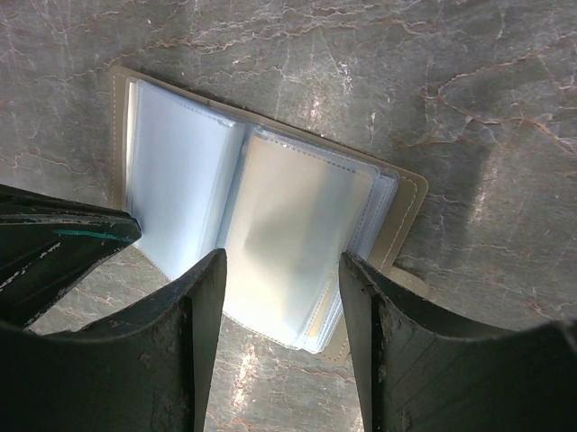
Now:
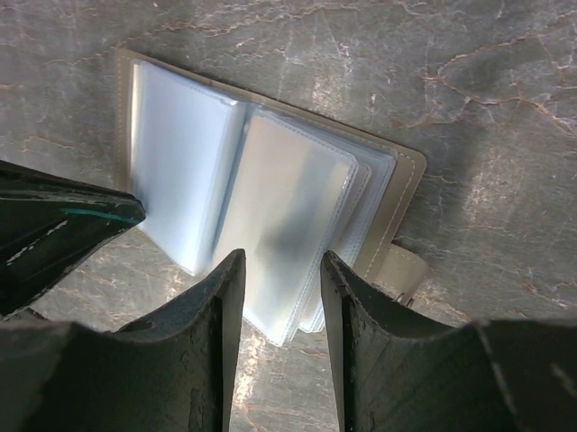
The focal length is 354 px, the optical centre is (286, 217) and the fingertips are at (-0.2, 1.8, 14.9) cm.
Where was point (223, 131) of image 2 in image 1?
[221, 151]
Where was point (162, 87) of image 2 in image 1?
[158, 106]
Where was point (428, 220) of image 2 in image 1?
[430, 240]
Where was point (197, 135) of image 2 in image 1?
[194, 154]
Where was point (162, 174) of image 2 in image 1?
[158, 192]
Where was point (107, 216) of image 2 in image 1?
[102, 236]
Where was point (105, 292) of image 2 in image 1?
[99, 310]
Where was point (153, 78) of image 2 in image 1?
[149, 97]
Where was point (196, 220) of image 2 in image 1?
[194, 240]
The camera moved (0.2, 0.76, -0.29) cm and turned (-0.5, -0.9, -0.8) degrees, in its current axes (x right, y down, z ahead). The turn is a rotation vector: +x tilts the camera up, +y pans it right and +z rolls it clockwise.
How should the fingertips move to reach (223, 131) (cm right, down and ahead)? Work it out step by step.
In image 1: (221, 151)
Lens distortion: small
With the camera's turn undone = (221, 151) rotated by (0.5, 0.9, 0.8) degrees = (228, 147)
Disparity in y = 147 − 131 = 16 px
Pixels from centre = 147 − 217 = -70 px
Depth = (focal length × move down − pixels from centre × move ahead) ÷ disparity = (354 × 0.76 − (-70) × (-0.29)) ÷ 16 = (269.04 − 20.3) ÷ 16 = 248.74 ÷ 16 = 15.5 cm
Right of the camera = (x − centre x) × depth ÷ focal length = (223 − 286) × 15.5 ÷ 354 = -2.8 cm
Down from the camera = (y − centre y) × depth ÷ focal length = (131 − 217) × 15.5 ÷ 354 = -3.8 cm
Offset = (right, down, depth) − fingertips = (-2.8, -3.8, 15.5) − (-0.2, 1.8, 14.9) = (-2.6, -5.6, 0.6) cm
Would closing now pinch that exact spot? no
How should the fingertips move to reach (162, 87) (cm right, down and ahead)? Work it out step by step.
In image 1: (158, 106)
Lens distortion: small, but the shift is too small to rely on once the turn is undone
Depth by eye ≈ 16.7 cm
Right of the camera = (x − centre x) × depth ÷ focal length = (162 − 286) × 16.7 ÷ 354 = -5.8 cm
Down from the camera = (y − centre y) × depth ÷ focal length = (87 − 217) × 16.7 ÷ 354 = -6.1 cm
Offset = (right, down, depth) − fingertips = (-5.8, -6.1, 16.7) − (-0.2, 1.8, 14.9) = (-5.6, -7.9, 1.8) cm
Would closing now pinch that exact spot? no
